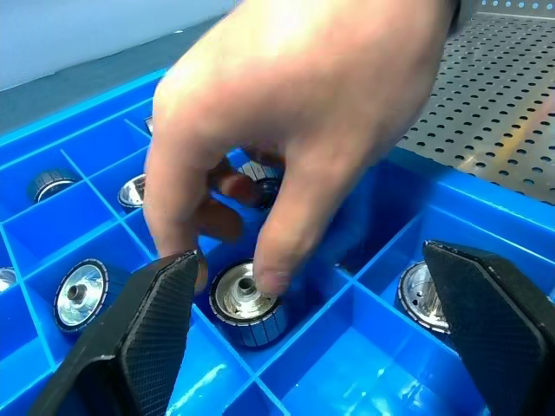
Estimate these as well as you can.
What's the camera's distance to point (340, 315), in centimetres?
13.9 centimetres
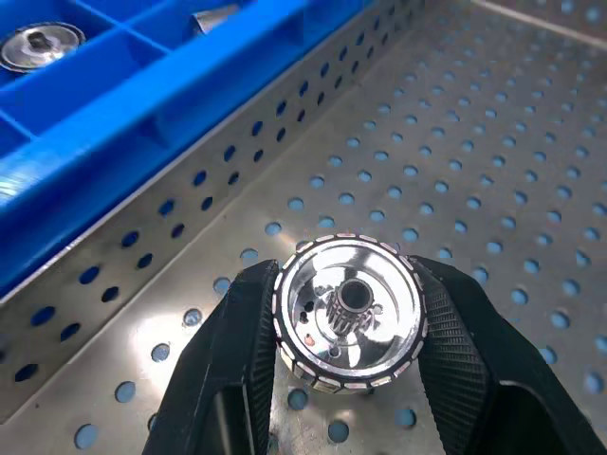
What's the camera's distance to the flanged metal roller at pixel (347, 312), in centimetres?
8.2 centimetres
